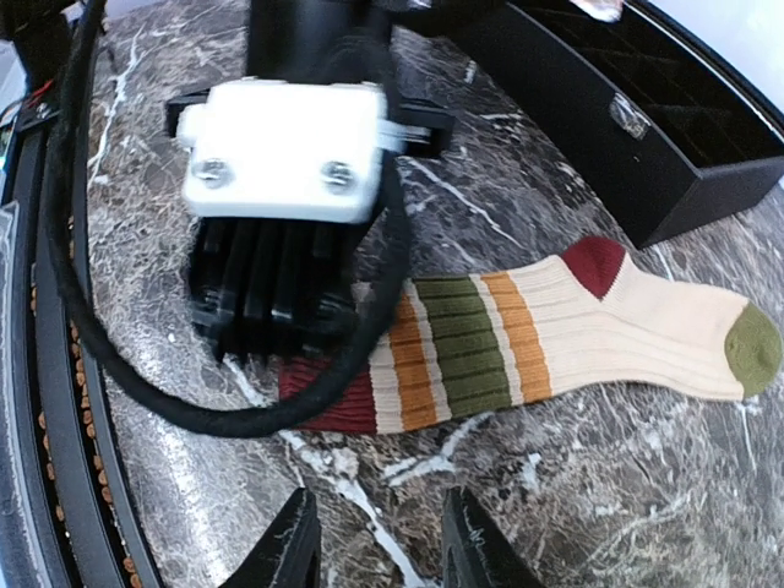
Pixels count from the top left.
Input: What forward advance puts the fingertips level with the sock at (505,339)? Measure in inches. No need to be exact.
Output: 4in.
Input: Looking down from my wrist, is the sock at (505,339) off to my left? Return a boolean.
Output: False
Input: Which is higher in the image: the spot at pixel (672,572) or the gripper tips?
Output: The gripper tips.
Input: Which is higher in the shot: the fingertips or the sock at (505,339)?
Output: The sock at (505,339).
